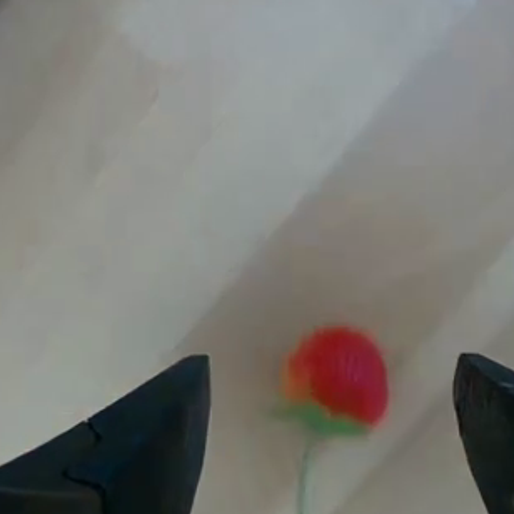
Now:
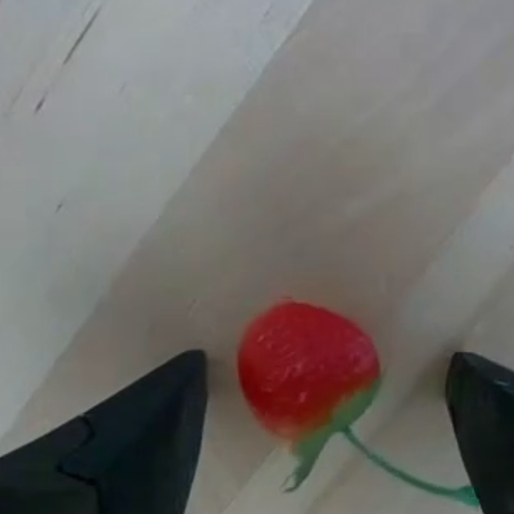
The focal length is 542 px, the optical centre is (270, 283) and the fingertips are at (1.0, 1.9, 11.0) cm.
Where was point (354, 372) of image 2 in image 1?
[369, 394]
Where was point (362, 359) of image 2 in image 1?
[376, 385]
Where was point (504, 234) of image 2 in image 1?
[502, 297]
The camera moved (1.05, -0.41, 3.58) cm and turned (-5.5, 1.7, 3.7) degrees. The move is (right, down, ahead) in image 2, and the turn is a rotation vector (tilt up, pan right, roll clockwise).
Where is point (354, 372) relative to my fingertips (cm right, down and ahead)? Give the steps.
Same point in image 1: (369, 394)
Lens distortion: small
Without the rotation = (369, 394) rotated by (5.5, -1.7, -3.7) degrees = (356, 334)
Shift in y = 334 - 372 = -38 px
Pixels from centre = 334 - 283 = 51 px
Depth = (focal length * move down - pixels from centre * move ahead) / shift = (542 * (-0.41) - 51 * 3.58) / (-38) = (-222.22 - 182.58) / (-38) = -404.8 / (-38) = 10.7 cm
Right of the camera = (x - centre x) * depth / focal length = (354 - 270) * 10.7 / 542 = 1.7 cm
Down from the camera = (y - centre y) * depth / focal length = (372 - 283) * 10.7 / 542 = 1.8 cm
From the fingertips = (right, down, depth) - fingertips = (1.7, 1.8, 10.7) - (1.0, 1.9, 11.0) = (0.7, -0.1, -0.3) cm
Is that point where the fingertips would close? yes
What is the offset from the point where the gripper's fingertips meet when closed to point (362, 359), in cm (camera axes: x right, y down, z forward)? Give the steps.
Same point in image 1: (376, 385)
Lens distortion: small
Without the rotation = (376, 385) rotated by (5.5, -1.7, -3.7) degrees = (363, 325)
Shift in y = 325 - 359 = -34 px
Pixels from centre = 325 - 283 = 42 px
Depth = (focal length * move down - pixels from centre * move ahead) / shift = (542 * (-0.41) - 42 * 3.58) / (-34) = (-222.22 - 150.36) / (-34) = -372.58 / (-34) = 11.0 cm
Right of the camera = (x - centre x) * depth / focal length = (362 - 270) * 11.0 / 542 = 1.9 cm
Down from the camera = (y - centre y) * depth / focal length = (359 - 283) * 11.0 / 542 = 1.5 cm
From the fingertips = (right, down, depth) - fingertips = (1.9, 1.5, 11.0) - (1.0, 1.9, 11.0) = (0.9, -0.4, 0.0) cm
Is that point where the fingertips would close? yes
